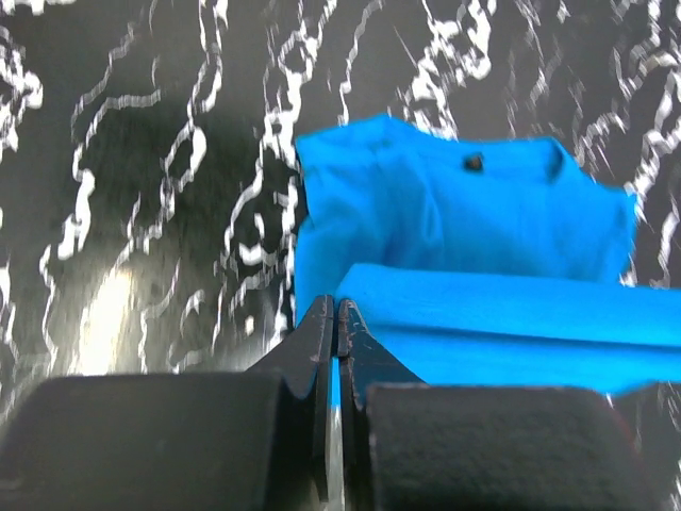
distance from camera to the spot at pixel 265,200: 0.28 m
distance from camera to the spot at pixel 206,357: 0.27 m
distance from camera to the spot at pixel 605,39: 0.36 m
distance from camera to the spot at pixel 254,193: 0.28 m
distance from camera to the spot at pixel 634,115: 0.37 m
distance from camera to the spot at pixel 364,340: 0.10 m
